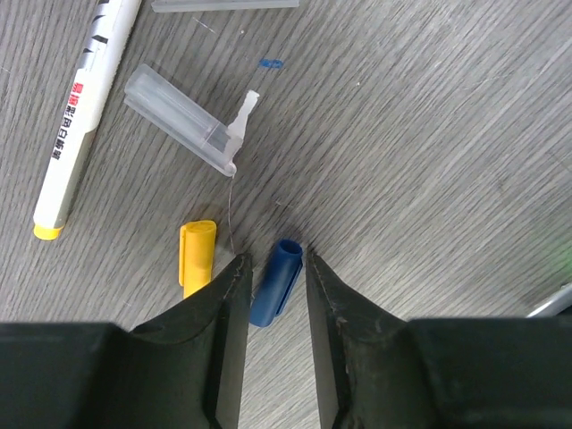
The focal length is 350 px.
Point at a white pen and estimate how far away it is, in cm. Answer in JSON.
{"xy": [116, 15], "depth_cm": 9.9}
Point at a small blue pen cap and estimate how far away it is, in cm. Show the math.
Pixel: (284, 265)
Opposite edges: (263, 279), (291, 290)
Span in pixels = √((291 − 263)² + (290 − 279)²) = 30 px
True span ≈ 1.3 cm
Distance from the camera = focal length × true span ÷ span in pixels = 350 × 1.3 ÷ 30 = 15.2 cm
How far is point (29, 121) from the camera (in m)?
0.125
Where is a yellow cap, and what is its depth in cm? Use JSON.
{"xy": [197, 234], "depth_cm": 13.3}
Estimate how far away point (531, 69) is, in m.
0.109
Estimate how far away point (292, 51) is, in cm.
11.0
